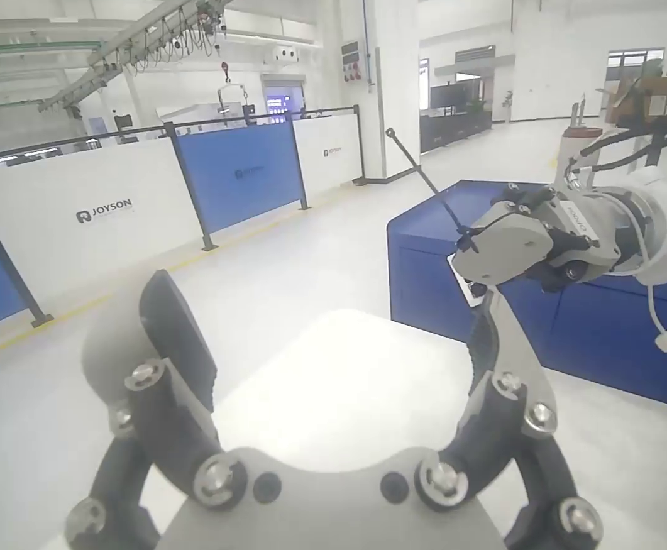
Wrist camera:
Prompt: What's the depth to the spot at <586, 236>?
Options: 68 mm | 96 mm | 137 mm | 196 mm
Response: 196 mm

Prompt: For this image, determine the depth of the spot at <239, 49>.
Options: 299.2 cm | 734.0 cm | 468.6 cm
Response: 468.6 cm

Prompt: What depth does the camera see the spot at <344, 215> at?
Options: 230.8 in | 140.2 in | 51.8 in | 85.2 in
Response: 140.2 in

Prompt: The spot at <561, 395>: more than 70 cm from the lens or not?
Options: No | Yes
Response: No

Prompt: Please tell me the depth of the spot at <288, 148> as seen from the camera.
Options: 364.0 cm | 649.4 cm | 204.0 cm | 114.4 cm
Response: 364.0 cm

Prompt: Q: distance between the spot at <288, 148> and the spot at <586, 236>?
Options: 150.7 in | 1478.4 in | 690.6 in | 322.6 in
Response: 150.7 in

